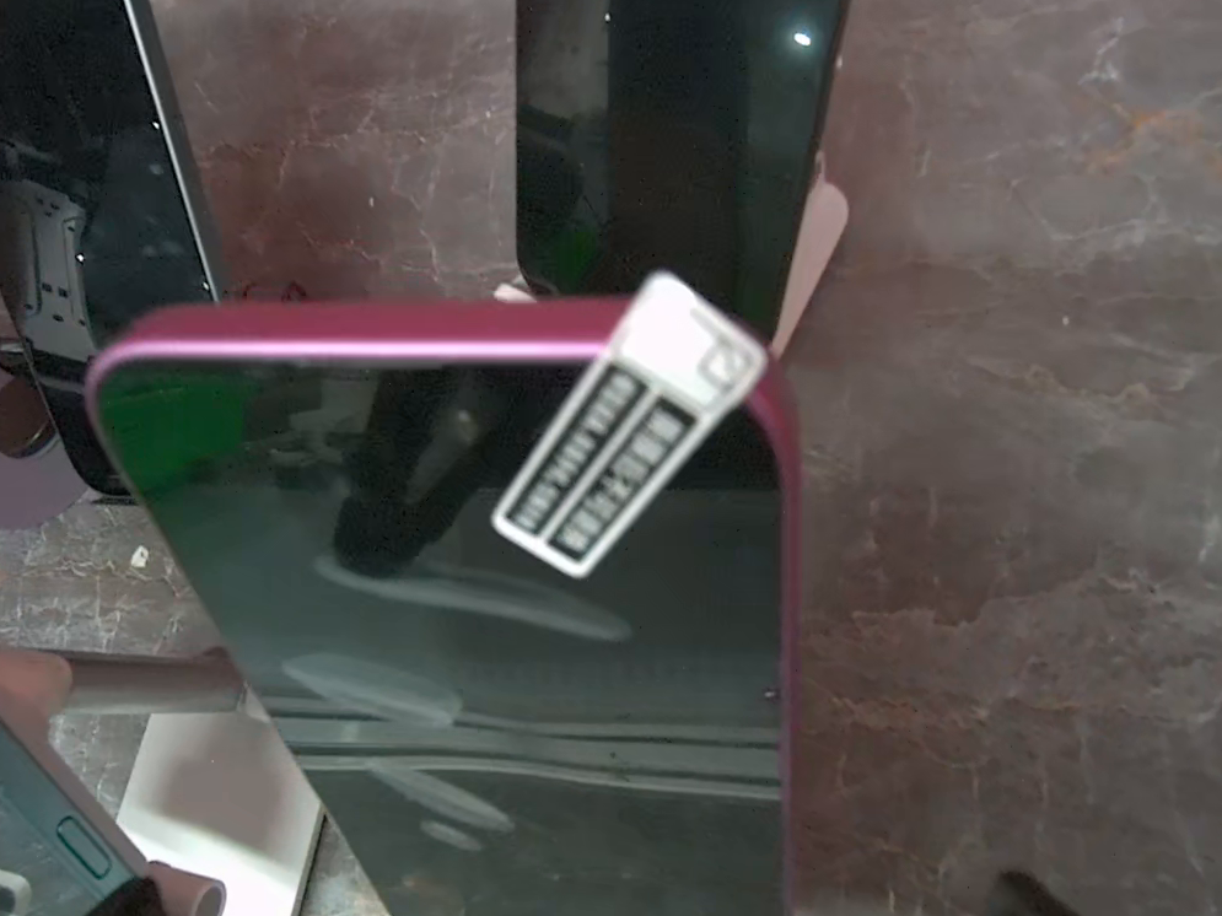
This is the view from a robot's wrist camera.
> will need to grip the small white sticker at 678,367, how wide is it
Approximately 1.1 cm.
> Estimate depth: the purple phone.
Approximately 10.0 cm.
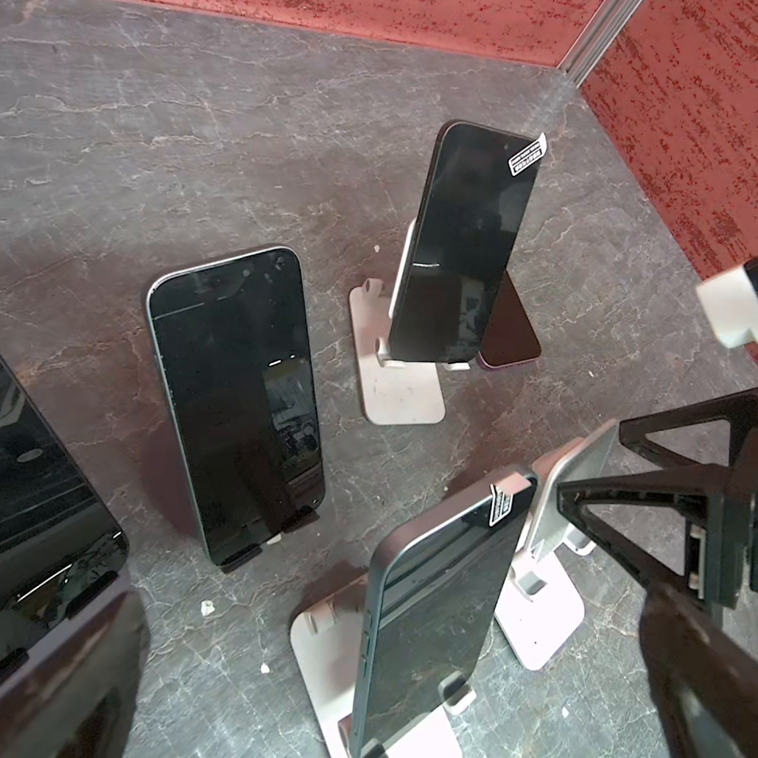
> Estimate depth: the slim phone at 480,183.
Approximately 29.7 cm.
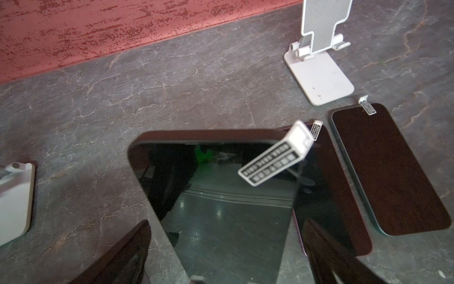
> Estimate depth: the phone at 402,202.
Approximately 17.7 cm.
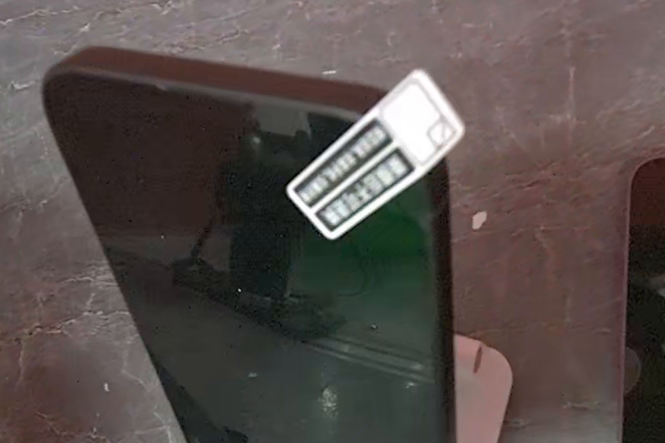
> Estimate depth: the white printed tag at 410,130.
Approximately 8.9 cm.
